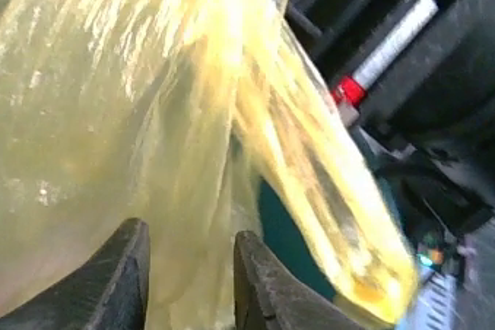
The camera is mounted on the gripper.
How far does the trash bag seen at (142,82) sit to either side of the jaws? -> left 12 mm
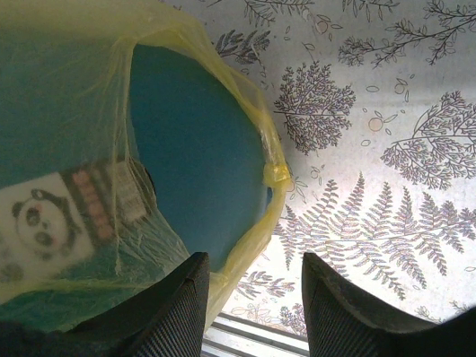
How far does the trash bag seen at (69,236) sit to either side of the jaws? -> left 59 mm
